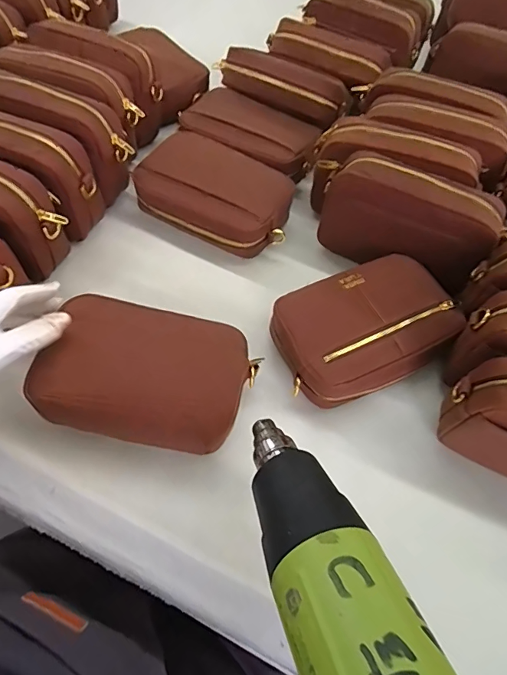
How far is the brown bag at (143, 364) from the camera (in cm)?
41.2
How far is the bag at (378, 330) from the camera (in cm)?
47.5
